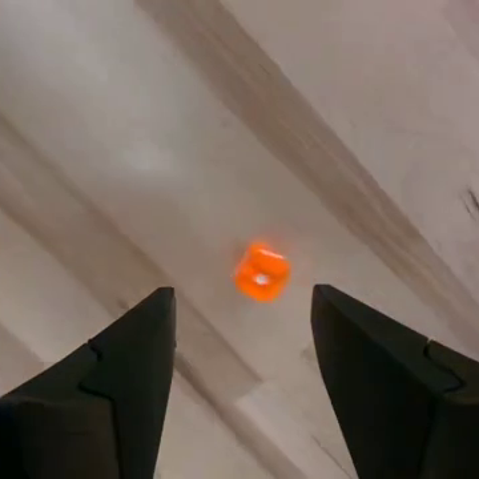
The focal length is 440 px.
Hey, how wide's the tiny orange die at column 260, row 272? Answer in centimetres. Roughly is fine. Use a full sentence.
The real-world width of the tiny orange die at column 260, row 272 is close to 2 cm.
